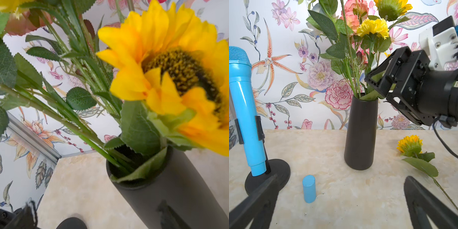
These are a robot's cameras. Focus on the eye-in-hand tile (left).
camera to the surface at 11,73 distance pls
(Unit: millimetres) Tell me briefly.
=> Close to 127 millimeters.
Checking: how far is the surface at 0,17 from my camera right now, in millimetres? Tell me briefly.
=> About 124 millimeters from the camera.
Depth order question: does the surface at 162,171 come after the surface at 111,217 going away from the camera? (Y/N)
=> N
depth of the surface at 189,172
(Unit: millimetres) Tell me briefly.
=> Depth: 155 millimeters.
Between the surface at 162,171 and the surface at 119,164, how far is it, in millimetres? Tell me briefly.
=> Roughly 44 millimeters.
What's the range from the camera to the surface at 187,212, in millimetres? Tell me briefly.
=> Maybe 160 millimeters.
I want to know how far the surface at 119,164 is from the camera. (Unit: millimetres) Tell me briefly.
=> Close to 166 millimeters.
